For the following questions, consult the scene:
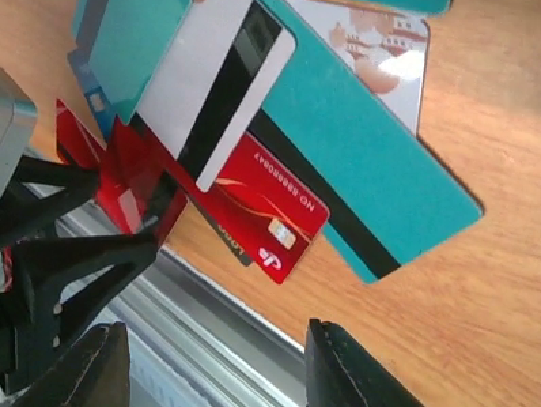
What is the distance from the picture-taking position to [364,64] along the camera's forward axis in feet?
0.446

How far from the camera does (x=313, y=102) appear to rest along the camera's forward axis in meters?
0.154

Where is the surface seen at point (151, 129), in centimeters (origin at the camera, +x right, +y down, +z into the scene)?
(-5.0, -3.1, 21.8)

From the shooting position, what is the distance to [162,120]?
0.209 meters

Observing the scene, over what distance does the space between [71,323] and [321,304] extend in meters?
0.112

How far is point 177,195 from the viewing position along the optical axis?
232 millimetres

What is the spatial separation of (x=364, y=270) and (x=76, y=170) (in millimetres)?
168

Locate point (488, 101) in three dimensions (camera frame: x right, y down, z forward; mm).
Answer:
(47, -22, 120)

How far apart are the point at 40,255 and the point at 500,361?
15.8 centimetres

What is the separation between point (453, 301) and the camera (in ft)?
0.513

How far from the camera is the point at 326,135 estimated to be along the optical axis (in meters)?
0.157

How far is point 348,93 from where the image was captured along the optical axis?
0.144 m

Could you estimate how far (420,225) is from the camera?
5.90 inches

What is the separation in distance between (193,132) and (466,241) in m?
0.103

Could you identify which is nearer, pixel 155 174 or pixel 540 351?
pixel 540 351

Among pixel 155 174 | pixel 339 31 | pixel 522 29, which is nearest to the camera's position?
pixel 522 29

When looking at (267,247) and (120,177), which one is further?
(120,177)

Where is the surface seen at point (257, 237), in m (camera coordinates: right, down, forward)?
(-0.005, 0.012, 0.204)

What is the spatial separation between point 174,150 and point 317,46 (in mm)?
89

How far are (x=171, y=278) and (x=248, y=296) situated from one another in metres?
0.084

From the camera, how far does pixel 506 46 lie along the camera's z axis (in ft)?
0.366

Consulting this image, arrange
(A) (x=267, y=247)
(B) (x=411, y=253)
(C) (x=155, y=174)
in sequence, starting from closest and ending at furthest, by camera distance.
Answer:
(B) (x=411, y=253), (A) (x=267, y=247), (C) (x=155, y=174)

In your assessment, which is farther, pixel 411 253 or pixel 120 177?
pixel 120 177
